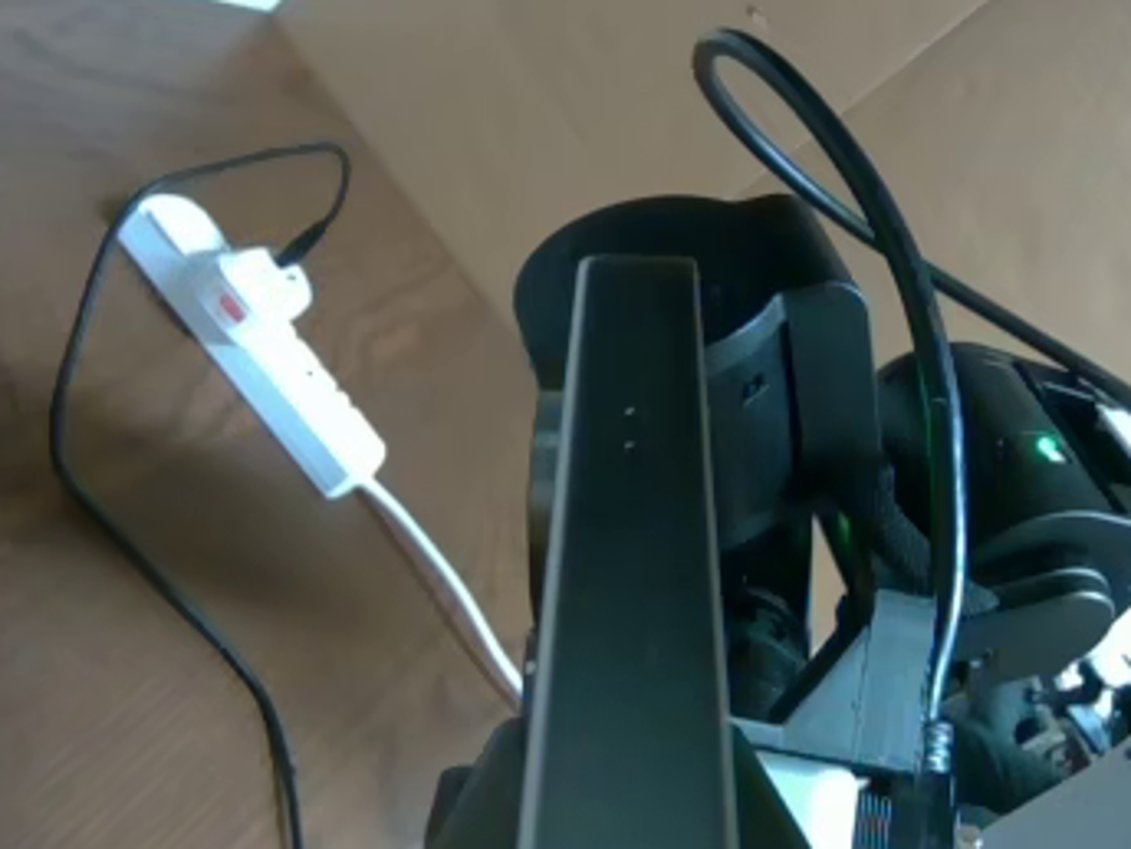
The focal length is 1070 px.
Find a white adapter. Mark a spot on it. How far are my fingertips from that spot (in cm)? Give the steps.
Where the fingertips would meet: at (638, 778), depth: about 9.5 cm
White adapter: at (235, 297), depth: about 60.5 cm
Forward = object depth - fingertip depth = 60.5 - 9.5 = 51.0 cm
Right of the fingertips: about -23.4 cm
Down from the fingertips: about -9.2 cm
Straight-line distance = sqrt(forward^2 + right^2 + down^2) = sqrt(51.0^2 + (-23.4)^2 + (-9.2)^2) = 56.9 cm
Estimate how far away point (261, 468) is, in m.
0.607
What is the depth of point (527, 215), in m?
1.007
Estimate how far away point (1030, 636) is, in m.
0.251
